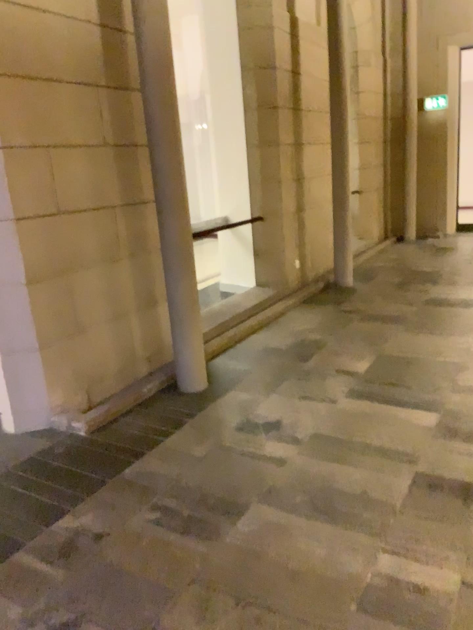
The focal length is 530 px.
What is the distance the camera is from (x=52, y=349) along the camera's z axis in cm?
333

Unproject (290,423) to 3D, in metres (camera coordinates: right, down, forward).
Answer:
(0.33, 0.69, 3.18)

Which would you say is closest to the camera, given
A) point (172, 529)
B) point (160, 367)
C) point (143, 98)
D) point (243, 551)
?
point (243, 551)

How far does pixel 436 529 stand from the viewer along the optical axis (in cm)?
219

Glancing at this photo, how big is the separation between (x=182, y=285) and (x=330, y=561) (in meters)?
1.99

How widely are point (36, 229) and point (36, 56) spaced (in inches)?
39.0

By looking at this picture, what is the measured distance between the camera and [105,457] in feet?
9.61

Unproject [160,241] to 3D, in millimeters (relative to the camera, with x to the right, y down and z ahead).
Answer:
(-501, -446, 3518)

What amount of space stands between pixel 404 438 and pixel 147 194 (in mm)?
2535

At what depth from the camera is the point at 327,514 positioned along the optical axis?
2332 millimetres

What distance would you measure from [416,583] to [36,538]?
5.12ft

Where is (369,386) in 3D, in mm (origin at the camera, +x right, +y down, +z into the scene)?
(916, 536, 3611)

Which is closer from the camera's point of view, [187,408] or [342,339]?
[187,408]

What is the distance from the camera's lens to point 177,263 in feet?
11.4

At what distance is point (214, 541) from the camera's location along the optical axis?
2.21 m

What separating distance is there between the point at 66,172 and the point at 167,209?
665 millimetres

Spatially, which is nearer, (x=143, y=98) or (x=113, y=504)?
(x=113, y=504)

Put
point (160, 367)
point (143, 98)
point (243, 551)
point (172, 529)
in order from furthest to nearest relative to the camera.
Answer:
point (160, 367) → point (143, 98) → point (172, 529) → point (243, 551)

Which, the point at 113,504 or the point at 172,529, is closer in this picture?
the point at 172,529

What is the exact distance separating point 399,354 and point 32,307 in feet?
8.90

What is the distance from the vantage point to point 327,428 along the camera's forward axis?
309cm

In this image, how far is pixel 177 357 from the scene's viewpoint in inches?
144

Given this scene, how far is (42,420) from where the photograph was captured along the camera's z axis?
3.33 metres
